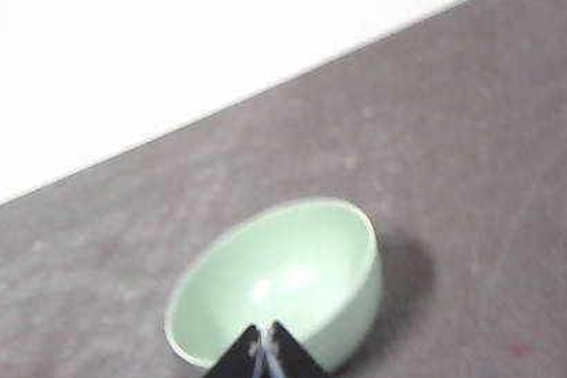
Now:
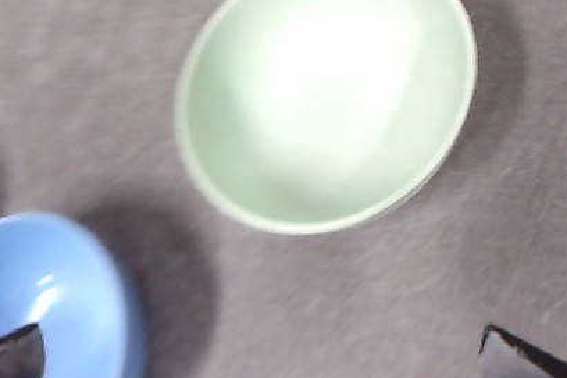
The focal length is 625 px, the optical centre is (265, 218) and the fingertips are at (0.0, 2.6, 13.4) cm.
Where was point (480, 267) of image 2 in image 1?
out of view
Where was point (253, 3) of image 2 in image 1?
[228, 253]
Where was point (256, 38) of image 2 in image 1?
[232, 280]
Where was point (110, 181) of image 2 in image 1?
out of view
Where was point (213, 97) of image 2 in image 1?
[200, 320]
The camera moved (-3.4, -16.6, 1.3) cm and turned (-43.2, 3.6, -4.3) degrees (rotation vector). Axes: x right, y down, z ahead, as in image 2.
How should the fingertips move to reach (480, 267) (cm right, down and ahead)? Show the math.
Same point in image 1: out of view, so can't triangulate
Depth ≈ 28.5 cm
Right of the camera = (x - centre x) × depth / focal length = (480 - 265) × 28.5 / 625 = 9.8 cm
Down from the camera = (y - centre y) × depth / focal length = (267 - 218) × 28.5 / 625 = 2.2 cm
From the fingertips = (right, down, depth) - fingertips = (9.8, 2.2, 28.5) - (0.0, 2.6, 13.4) = (9.8, -0.4, 15.1) cm
Would closing now pinch that exact spot? no
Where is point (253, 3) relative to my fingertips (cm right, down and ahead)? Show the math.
Same point in image 1: (228, 253)
Lens distortion: small
Corrected for the turn = (228, 253) rotated by (43.2, -3.6, 4.3) degrees = (188, -314)
Disparity in y = -314 - 3 = -317 px
Pixels from centre = -314 - 218 = -532 px
Depth = (focal length × move down - pixels from centre × move ahead) / disparity = (625 × (-16.6) - (-532) × 1.3) / (-317) = (-10375 - (-691.6)) / (-317) = -9683.4 / (-317) = 30.5 cm
Right of the camera = (x - centre x) × depth / focal length = (253 - 265) × 30.5 / 625 = -0.6 cm
Down from the camera = (y - centre y) × depth / focal length = (3 - 218) × 30.5 / 625 = -10.5 cm
From the fingertips = (right, down, depth) - fingertips = (-0.6, -10.5, 30.5) - (0.0, 2.6, 13.4) = (-0.6, -13.1, 17.1) cm
Would closing now pinch that exact spot? no
